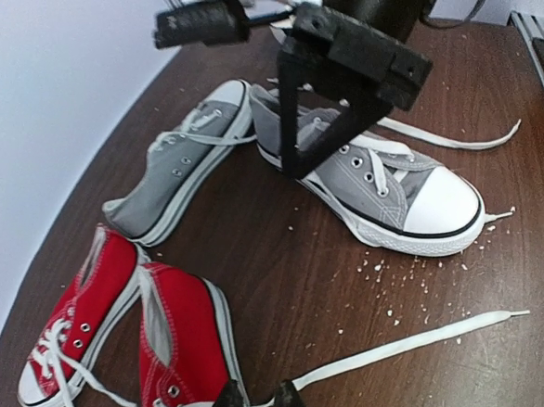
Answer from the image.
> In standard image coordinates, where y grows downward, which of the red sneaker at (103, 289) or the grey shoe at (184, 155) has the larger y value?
the red sneaker
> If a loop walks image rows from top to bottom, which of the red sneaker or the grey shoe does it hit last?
the red sneaker
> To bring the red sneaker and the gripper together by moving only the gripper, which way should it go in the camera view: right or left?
left
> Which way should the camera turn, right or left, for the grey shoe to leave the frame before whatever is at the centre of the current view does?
right
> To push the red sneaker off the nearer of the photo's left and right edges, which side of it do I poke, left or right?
right
